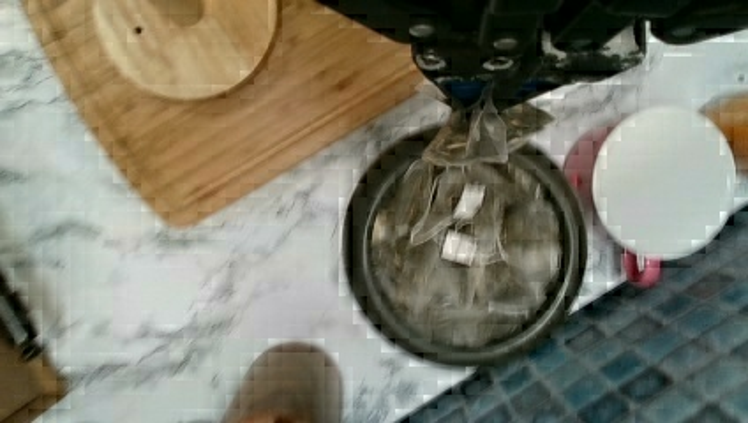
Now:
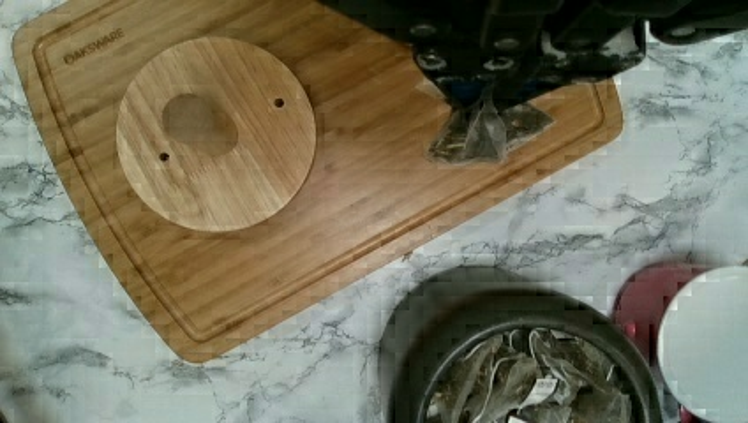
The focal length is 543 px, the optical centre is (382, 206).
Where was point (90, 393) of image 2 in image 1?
[85, 261]
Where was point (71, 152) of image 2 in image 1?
[57, 34]
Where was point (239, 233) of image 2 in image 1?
[211, 106]
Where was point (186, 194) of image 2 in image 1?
[159, 65]
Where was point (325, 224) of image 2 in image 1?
[292, 97]
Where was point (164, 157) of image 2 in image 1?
[139, 31]
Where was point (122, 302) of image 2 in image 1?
[108, 176]
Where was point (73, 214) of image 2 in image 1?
[60, 96]
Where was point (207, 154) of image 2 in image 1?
[177, 26]
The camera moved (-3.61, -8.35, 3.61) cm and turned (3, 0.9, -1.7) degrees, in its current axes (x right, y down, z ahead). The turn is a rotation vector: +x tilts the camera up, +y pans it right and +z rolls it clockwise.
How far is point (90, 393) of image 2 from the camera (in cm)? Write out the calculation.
Match in image 1: (85, 261)
Lens distortion: small
Corrected for the turn = (85, 261) rotated by (-3, -0.9, 1.7) degrees = (70, 281)
Shift in y = 281 - 393 = -112 px
Pixels from centre = 281 - 206 = 75 px
Depth = (focal length · move down - pixels from centre · move ahead) / shift = (543 · (-8.35) - 75 · 3.61) / (-112) = (-4534.05 - 270.75) / (-112) = -4804.8 / (-112) = 42.9 cm
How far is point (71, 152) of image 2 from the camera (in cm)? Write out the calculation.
Match in image 1: (57, 34)
Lens distortion: small
Corrected for the turn = (57, 34) rotated by (-3, -0.9, 1.7) degrees = (55, 54)
Shift in y = 54 - 152 = -98 px
Pixels from centre = 54 - 206 = -152 px
Depth = (focal length · move down - pixels from centre · move ahead) / shift = (543 · (-8.35) - (-152) · 3.61) / (-98) = (-4534.05 - (-548.72)) / (-98) = -3985.33 / (-98) = 40.7 cm
